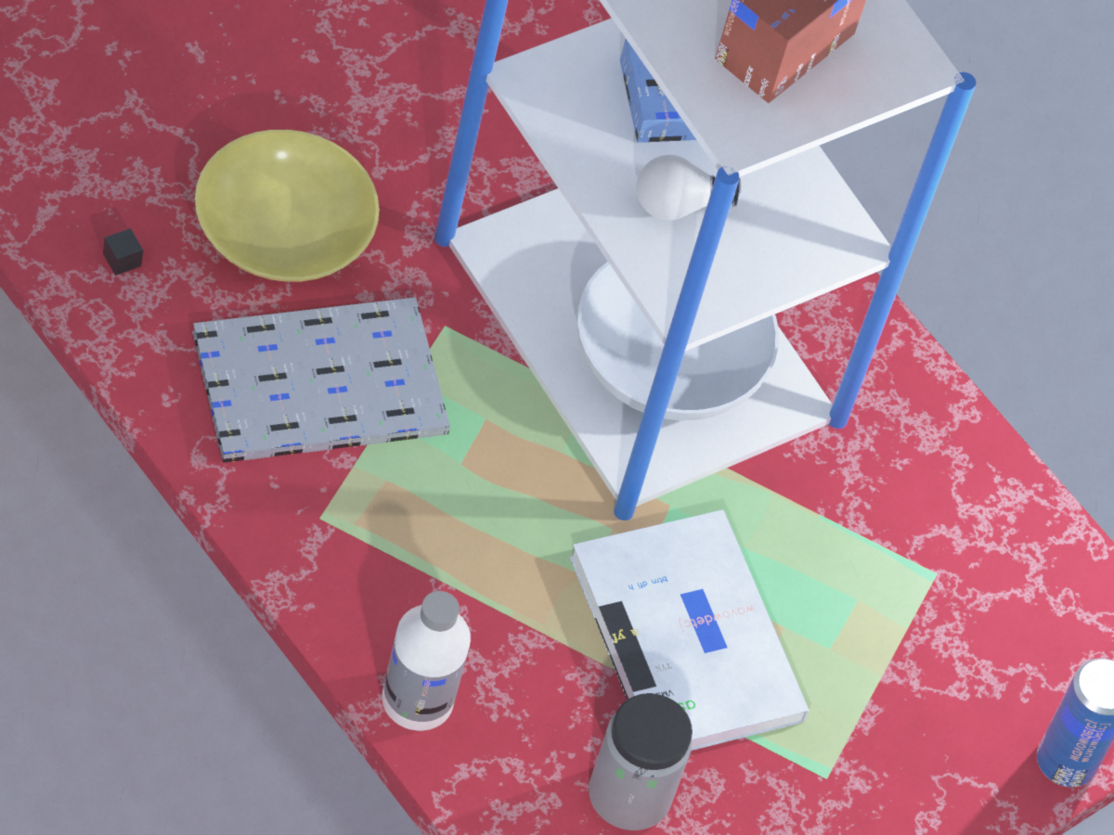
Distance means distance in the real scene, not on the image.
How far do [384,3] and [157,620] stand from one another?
0.94 m

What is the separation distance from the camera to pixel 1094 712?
3.51 m

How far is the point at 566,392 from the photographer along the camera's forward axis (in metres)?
3.74

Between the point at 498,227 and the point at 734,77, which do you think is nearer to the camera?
the point at 734,77

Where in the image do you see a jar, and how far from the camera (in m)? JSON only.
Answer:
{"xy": [641, 762], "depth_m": 3.435}

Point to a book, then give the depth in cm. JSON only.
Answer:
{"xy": [319, 379], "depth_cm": 370.7}

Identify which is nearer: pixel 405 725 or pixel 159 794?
pixel 405 725

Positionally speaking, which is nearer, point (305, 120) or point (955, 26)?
point (305, 120)

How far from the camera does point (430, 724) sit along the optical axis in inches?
139.57

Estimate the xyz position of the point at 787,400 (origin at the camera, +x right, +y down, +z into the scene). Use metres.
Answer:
(0.202, -0.015, 3.773)

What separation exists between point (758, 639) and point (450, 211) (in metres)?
0.48

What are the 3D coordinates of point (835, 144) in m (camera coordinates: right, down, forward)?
(0.332, -0.325, 5.122)

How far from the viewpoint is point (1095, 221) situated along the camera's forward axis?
5.12 metres

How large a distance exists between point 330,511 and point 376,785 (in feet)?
3.16

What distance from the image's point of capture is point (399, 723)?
139.71 inches

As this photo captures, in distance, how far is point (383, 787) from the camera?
14.974 ft

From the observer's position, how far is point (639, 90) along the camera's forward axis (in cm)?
358.7

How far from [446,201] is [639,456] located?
31.8cm

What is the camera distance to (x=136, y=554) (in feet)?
15.33
